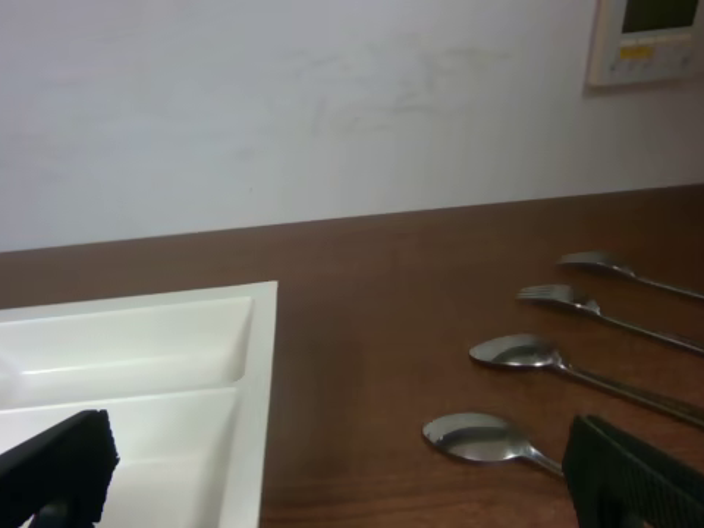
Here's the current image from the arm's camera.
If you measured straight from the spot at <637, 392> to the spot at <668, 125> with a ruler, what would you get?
17.3 inches

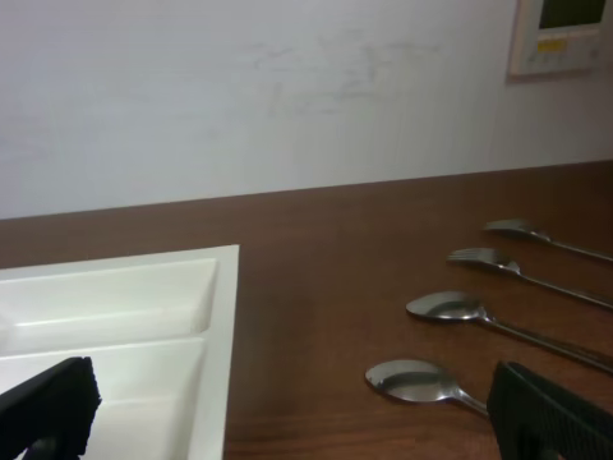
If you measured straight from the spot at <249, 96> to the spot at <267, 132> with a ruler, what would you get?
2.2 inches

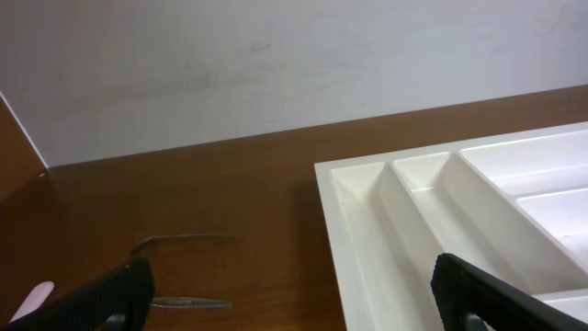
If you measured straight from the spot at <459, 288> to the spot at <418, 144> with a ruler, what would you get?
17.8 inches

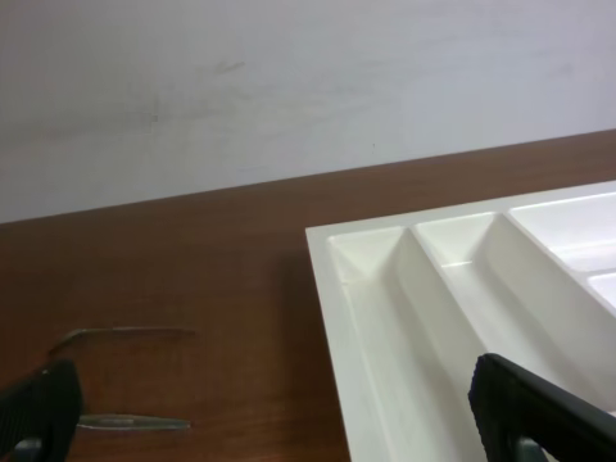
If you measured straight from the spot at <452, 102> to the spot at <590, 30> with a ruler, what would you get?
7.6 inches

